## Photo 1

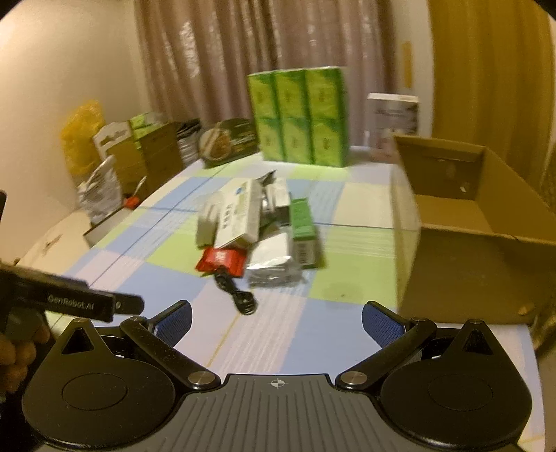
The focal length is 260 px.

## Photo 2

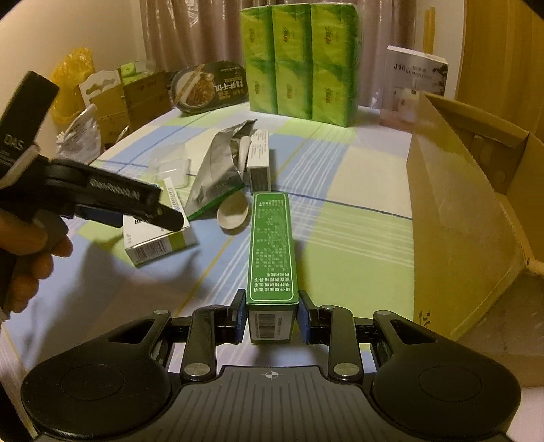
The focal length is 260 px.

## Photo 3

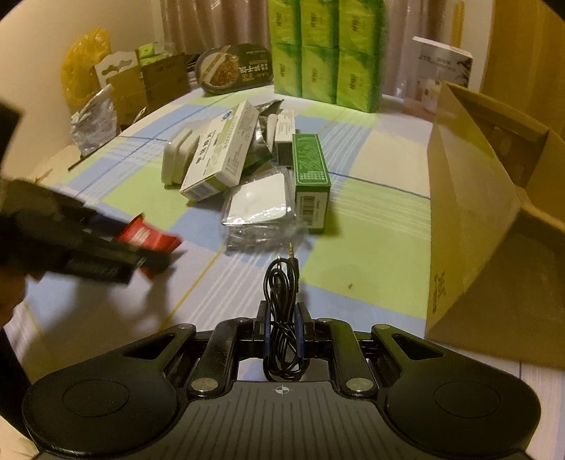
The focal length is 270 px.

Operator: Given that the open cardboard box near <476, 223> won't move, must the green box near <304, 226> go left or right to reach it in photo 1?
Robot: Right.
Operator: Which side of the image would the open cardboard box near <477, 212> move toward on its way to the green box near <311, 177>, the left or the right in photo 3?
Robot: Left.
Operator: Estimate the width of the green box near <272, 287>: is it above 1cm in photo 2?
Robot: Yep.
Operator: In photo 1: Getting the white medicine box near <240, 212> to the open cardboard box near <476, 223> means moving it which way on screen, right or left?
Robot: Right.
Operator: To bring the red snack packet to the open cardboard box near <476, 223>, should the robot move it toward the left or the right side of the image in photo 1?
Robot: Right.
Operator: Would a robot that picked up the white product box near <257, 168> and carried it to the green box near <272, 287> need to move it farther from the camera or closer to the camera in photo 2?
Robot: Closer.
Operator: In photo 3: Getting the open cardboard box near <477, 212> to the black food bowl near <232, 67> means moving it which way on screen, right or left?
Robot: Left.
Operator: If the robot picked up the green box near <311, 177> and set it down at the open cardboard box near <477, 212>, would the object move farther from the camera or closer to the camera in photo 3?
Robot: Closer.
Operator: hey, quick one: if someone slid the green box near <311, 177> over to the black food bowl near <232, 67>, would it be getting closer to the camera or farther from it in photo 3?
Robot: Farther.
